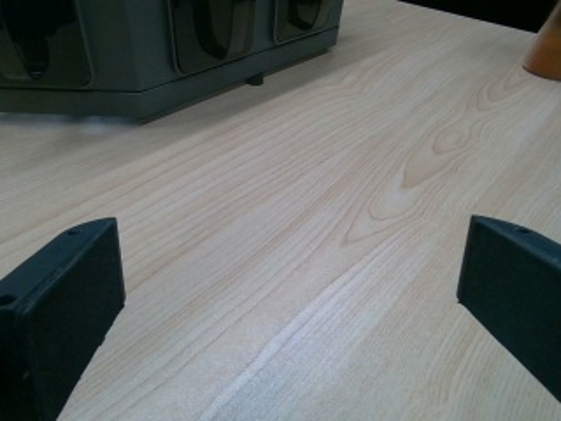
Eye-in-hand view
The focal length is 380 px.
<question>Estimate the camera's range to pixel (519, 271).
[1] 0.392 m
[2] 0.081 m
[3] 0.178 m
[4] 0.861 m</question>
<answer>2</answer>
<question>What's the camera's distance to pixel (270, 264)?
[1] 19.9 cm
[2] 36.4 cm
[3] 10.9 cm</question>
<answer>1</answer>
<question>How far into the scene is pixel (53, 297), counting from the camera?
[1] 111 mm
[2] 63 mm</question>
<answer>2</answer>
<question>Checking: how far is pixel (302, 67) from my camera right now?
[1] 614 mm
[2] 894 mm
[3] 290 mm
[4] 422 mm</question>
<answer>4</answer>
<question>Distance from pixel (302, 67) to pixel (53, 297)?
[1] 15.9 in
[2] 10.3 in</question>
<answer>1</answer>
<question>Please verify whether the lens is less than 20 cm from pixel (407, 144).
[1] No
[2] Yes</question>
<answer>1</answer>
